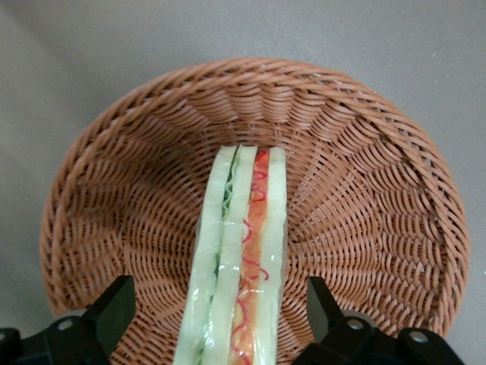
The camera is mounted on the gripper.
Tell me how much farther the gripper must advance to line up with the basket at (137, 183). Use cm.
7.5 cm.

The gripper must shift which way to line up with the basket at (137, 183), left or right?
Left.

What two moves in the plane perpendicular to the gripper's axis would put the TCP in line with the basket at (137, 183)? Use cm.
Left: 7.2 cm, up: 4.3 cm.

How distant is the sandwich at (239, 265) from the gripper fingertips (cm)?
1.3 cm.

